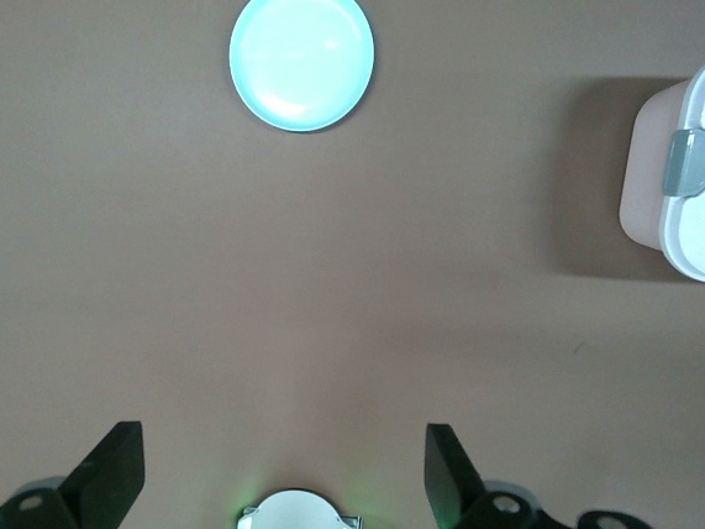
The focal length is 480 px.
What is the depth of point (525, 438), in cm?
69.8
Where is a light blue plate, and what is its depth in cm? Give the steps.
Position in the image: (303, 36)
Edge pixels: (230, 55), (373, 55)
Apparent size = 373 - 230 = 143 px
Physical size ~ 18.4 cm
Distance = focal length * physical size / apparent size = 480 * 18.4 / 143 = 61.8 cm
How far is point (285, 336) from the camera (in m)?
0.697
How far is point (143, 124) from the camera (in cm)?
65.5
